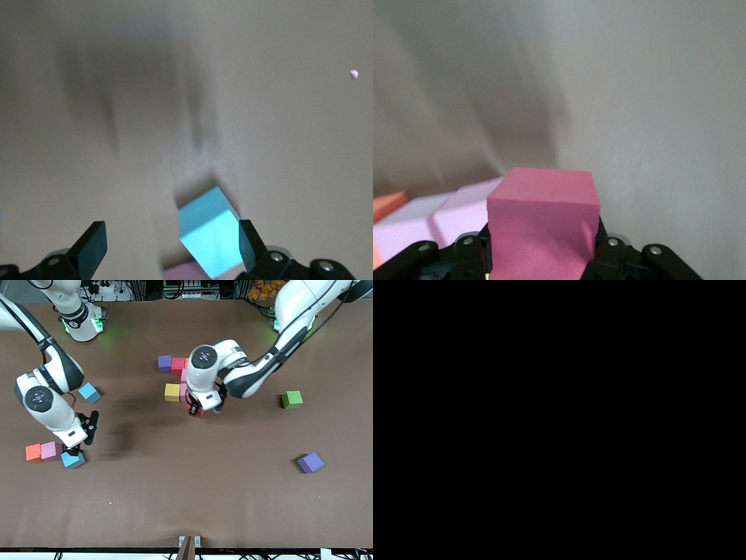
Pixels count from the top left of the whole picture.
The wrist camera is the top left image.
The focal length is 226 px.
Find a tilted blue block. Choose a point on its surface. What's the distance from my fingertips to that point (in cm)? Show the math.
Where the fingertips would meet: pixel (173, 222), depth: about 16.4 cm
Tilted blue block: pixel (212, 230), depth: about 22.8 cm
Forward = object depth - fingertip depth = 22.8 - 16.4 = 6.4 cm
Right of the fingertips: about 3.6 cm
Down from the fingertips: about 3.1 cm
Total distance = sqrt(forward^2 + right^2 + down^2) = sqrt(6.4^2 + 3.6^2 + 3.1^2) = 8.0 cm
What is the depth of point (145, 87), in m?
0.249
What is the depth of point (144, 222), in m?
0.283
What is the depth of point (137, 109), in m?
0.254
